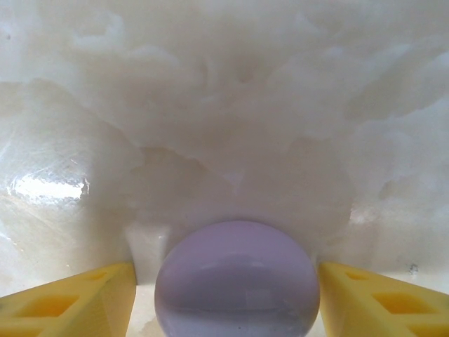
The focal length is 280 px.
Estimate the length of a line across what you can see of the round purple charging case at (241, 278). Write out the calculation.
Physical size: about 4.6 cm
Endpoints: (157, 278), (317, 278)
Size in the image = 317 - 157 = 160 px
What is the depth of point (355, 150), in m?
0.078
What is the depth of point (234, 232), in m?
0.079
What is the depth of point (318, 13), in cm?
6.4
